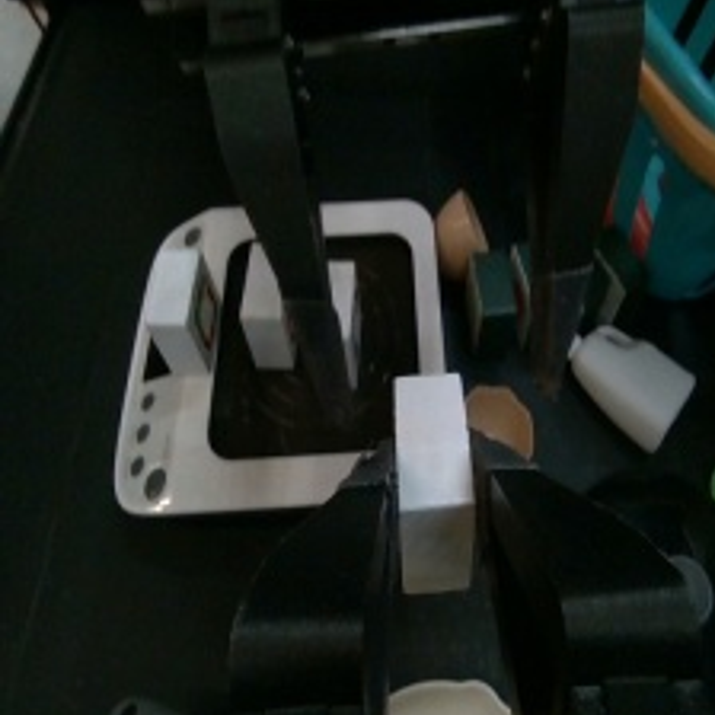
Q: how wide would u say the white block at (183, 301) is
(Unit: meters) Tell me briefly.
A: Edge to edge, the white block at (183, 301) spans 0.041m.
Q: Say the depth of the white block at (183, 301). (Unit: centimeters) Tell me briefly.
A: Measured from the camera, the white block at (183, 301) is 26.8cm away.
